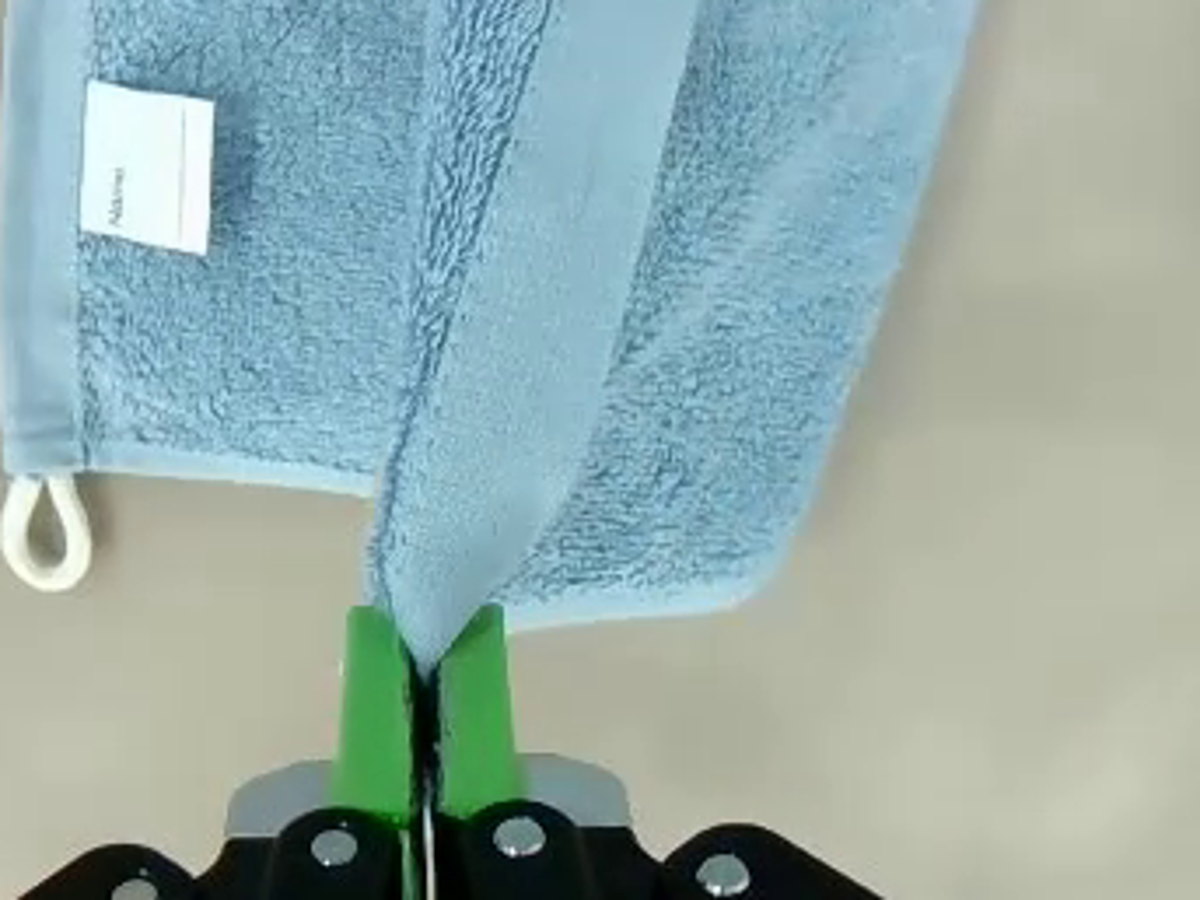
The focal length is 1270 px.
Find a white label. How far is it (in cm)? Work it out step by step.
Position in the image: (145, 166)
Edges: (144, 245), (149, 91)
Size in the image = sqrt((149 - 144)^2 + (245 - 91)^2) = 154 px
True size: about 3.2 cm
Distance from the camera = focal length * true size / size in the image = 1270 * 3.2 / 154 = 26.4 cm
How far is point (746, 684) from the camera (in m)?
0.295
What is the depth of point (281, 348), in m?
0.269
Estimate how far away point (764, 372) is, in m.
0.263
